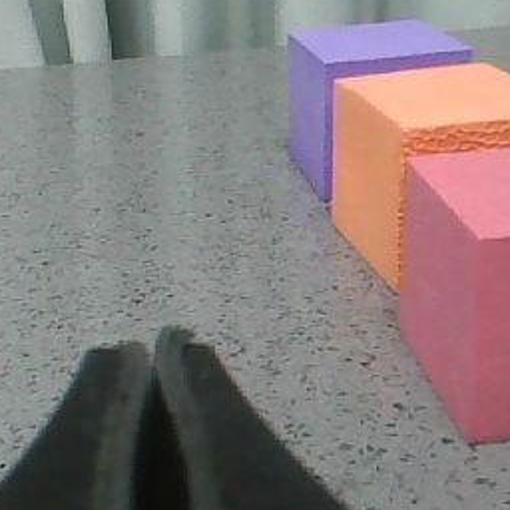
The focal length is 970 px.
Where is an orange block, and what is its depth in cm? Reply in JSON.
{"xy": [399, 116], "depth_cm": 31.6}
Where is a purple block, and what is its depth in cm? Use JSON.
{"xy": [325, 56], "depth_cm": 39.5}
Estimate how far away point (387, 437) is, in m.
0.257
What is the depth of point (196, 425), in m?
0.093
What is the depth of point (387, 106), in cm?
32.6
